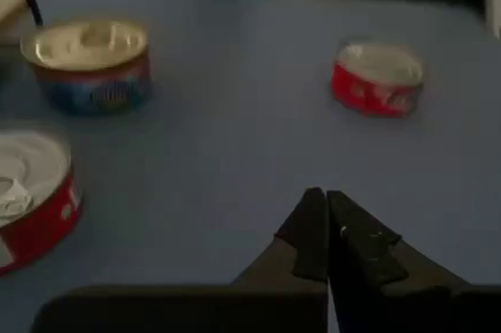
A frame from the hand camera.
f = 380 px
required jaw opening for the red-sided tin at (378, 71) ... 7.3 cm
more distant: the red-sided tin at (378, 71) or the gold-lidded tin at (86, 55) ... the red-sided tin
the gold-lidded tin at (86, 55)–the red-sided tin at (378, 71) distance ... 22.6 cm
